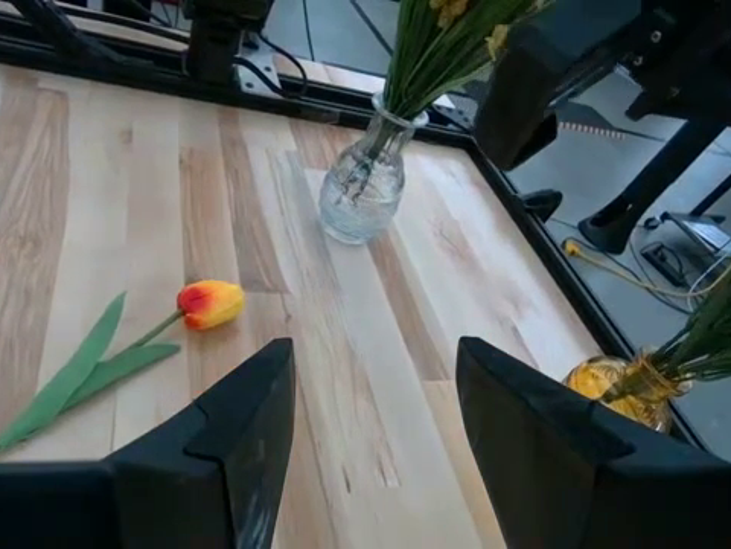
Query: The leaf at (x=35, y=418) should sit in the middle of the final image. Trimming is not allowed, only adding canvas: which side, left or right?
Result: Left
Query: With columns numbered from the left edge, is the column shift that would bring the leaf to the centre positive or negative?
Result: Positive
